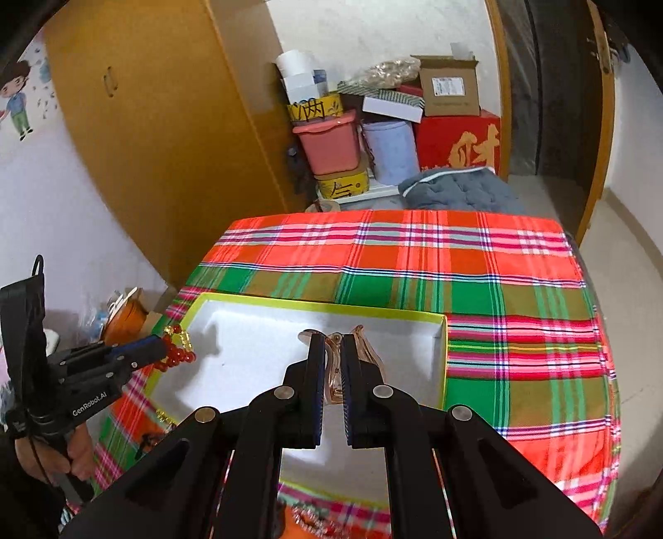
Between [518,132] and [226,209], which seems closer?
[226,209]

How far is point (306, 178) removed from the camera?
2.880ft

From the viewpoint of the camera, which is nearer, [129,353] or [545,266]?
[129,353]

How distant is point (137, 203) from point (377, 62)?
1044 mm

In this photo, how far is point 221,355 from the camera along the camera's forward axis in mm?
256

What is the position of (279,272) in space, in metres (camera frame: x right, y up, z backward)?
(-0.065, 0.008, -0.330)

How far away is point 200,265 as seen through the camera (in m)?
0.40

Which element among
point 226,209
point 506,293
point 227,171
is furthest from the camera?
point 226,209

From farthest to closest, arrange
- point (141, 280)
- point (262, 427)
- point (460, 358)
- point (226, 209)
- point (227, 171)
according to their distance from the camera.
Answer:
1. point (141, 280)
2. point (226, 209)
3. point (227, 171)
4. point (460, 358)
5. point (262, 427)

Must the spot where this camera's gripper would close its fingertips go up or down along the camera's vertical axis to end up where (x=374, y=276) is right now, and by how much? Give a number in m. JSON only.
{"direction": "up", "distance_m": 0.039}

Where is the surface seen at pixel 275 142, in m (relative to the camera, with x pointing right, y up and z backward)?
(-0.167, 0.420, -0.694)

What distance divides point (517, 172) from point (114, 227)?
7.459ft

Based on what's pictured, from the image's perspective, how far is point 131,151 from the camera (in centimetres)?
59.0

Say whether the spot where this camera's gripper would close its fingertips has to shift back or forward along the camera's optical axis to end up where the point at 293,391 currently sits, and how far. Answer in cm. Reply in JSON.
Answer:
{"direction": "back", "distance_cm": 5.4}

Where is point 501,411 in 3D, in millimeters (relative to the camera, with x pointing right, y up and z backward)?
(136, -105, -148)

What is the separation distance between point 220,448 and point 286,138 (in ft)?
2.93

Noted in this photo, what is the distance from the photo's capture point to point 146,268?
1.02m

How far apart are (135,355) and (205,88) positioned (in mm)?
661

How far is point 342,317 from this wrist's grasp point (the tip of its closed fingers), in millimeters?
106

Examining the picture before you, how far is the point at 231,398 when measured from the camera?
216 mm

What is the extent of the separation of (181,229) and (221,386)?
0.82 metres

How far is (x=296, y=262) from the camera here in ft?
1.10

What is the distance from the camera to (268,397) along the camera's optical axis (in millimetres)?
72

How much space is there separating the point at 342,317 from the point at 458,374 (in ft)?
0.39

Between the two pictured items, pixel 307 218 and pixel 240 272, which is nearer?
pixel 240 272

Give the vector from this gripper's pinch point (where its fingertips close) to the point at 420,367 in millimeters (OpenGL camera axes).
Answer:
(76, -39, -68)

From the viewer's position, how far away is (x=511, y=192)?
0.63m
